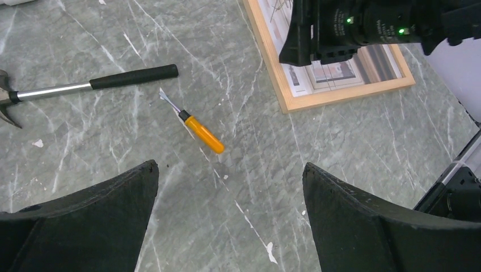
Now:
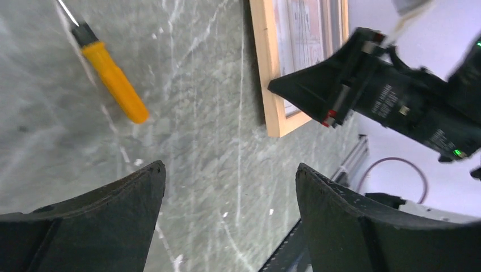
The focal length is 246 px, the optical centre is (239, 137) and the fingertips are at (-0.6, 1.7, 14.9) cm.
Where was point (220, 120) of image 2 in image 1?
[278, 141]
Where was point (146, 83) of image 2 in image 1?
[220, 130]
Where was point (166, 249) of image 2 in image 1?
[258, 236]
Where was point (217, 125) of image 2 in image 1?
[276, 145]
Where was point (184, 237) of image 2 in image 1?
[270, 228]
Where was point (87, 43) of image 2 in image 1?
[186, 118]
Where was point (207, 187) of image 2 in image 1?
[280, 191]
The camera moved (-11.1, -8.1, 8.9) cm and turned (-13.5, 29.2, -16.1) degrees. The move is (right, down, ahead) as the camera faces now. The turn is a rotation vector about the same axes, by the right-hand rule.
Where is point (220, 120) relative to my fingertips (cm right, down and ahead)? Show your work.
Match in image 1: (278, 141)
Lens distortion: small
Without the rotation = (278, 141) rotated by (13.5, -29.2, 16.1) degrees = (155, 73)
Shift in x = 155 − 220 = -65 px
Pixels from centre = 155 − 239 = -84 px
Depth = (focal length × move right − pixels from centre × move ahead) ÷ shift = (246 × (-11.1) − (-84) × 8.9) ÷ (-65) = (-2730.6 − (-747.6)) ÷ (-65) = -1983 ÷ (-65) = 30.5 cm
Right of the camera = (x − centre x) × depth ÷ focal length = (220 − 239) × 30.5 ÷ 246 = -2.4 cm
Down from the camera = (y − centre y) × depth ÷ focal length = (120 − 137) × 30.5 ÷ 246 = -2.1 cm
From the fingertips = (right, down, depth) − fingertips = (-2.4, -2.1, 30.5) − (-0.6, 1.7, 14.9) = (-1.8, -3.8, 15.6) cm
Would the fingertips close on that exact spot? no
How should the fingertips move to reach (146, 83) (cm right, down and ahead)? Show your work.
Match in image 1: (220, 130)
Lens distortion: small
Without the rotation = (220, 130) rotated by (13.5, -29.2, 16.1) degrees = (86, 35)
Shift in x = 86 − 146 = -60 px
Pixels from centre = 86 − 239 = -153 px
Depth = (focal length × move right − pixels from centre × move ahead) ÷ shift = (246 × (-11.1) − (-153) × 8.9) ÷ (-60) = (-2730.6 − (-1361.7)) ÷ (-60) = -1368.9 ÷ (-60) = 22.8 cm
Right of the camera = (x − centre x) × depth ÷ focal length = (146 − 239) × 22.8 ÷ 246 = -8.6 cm
Down from the camera = (y − centre y) × depth ÷ focal length = (83 − 137) × 22.8 ÷ 246 = -5.0 cm
From the fingertips = (right, down, depth) − fingertips = (-8.6, -5.0, 22.8) − (-0.6, 1.7, 14.9) = (-8.0, -6.7, 7.9) cm
Would the fingertips close on that exact spot? no
